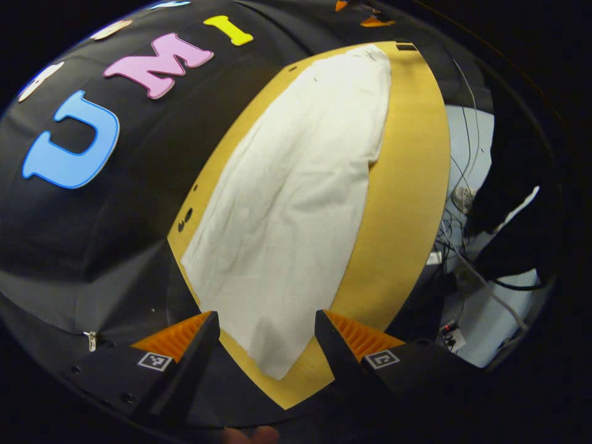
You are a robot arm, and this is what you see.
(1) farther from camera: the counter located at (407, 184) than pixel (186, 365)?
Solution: Yes
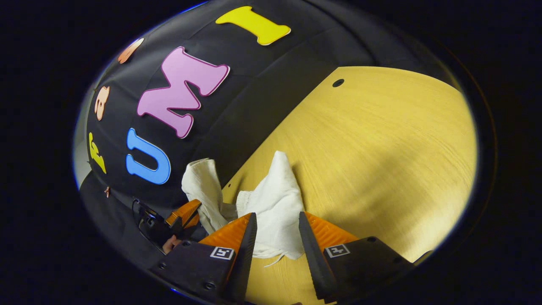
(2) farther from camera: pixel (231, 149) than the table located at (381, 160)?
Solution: Yes
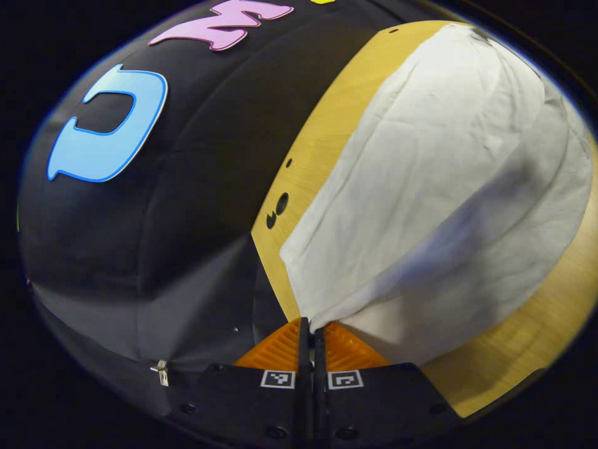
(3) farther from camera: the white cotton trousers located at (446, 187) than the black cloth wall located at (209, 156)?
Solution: No
